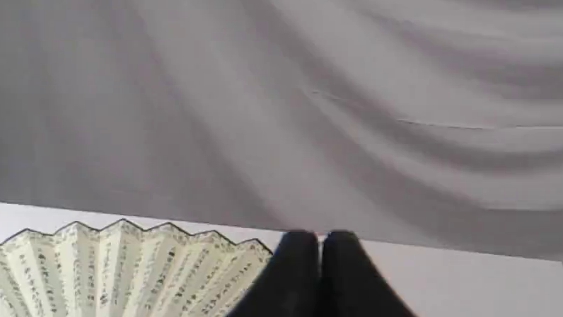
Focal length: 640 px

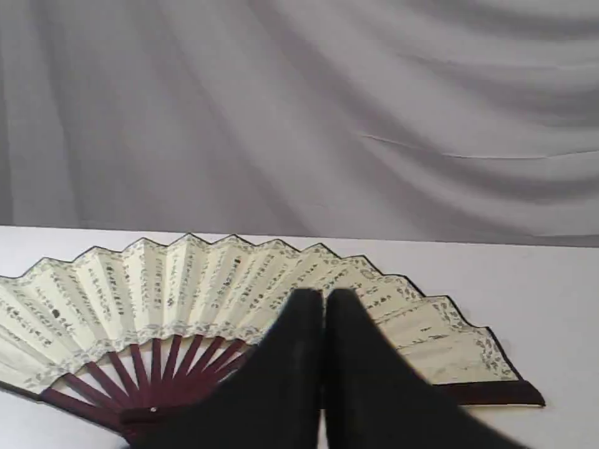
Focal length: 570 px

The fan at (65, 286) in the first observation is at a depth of 70.2 cm.
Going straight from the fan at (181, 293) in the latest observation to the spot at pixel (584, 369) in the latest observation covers 38.8 cm.
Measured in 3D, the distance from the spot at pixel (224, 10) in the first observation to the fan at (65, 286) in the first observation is 86.9 cm.
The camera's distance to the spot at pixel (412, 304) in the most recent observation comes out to 57.6 cm.
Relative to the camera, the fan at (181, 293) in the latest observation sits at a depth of 59.8 cm.
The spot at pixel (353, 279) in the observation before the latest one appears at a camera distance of 9.5 cm.
